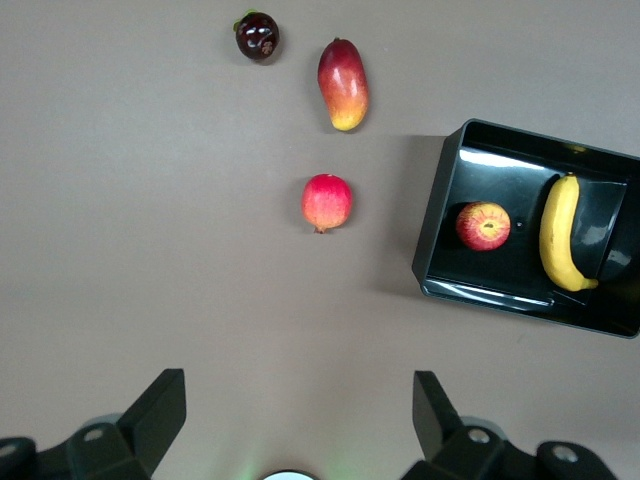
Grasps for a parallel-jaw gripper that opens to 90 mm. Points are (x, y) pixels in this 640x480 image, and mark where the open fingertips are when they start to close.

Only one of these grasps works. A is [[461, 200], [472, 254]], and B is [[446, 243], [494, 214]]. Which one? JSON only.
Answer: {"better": "A", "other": "finger_hits_object"}

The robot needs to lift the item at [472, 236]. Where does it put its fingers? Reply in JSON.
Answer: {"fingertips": [[468, 253], [489, 196]]}

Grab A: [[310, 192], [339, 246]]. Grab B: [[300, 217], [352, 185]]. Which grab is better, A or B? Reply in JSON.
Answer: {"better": "B", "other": "finger_hits_object"}

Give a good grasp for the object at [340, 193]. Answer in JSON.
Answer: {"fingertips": [[296, 206], [356, 195]]}

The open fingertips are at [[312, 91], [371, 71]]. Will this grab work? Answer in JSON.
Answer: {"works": true}

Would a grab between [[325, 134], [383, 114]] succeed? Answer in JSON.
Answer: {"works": false, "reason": "slips"}

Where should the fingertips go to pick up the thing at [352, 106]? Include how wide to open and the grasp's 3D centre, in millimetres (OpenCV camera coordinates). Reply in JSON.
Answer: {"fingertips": [[314, 95], [371, 74]], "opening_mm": 86, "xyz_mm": [28, -228, 555]}

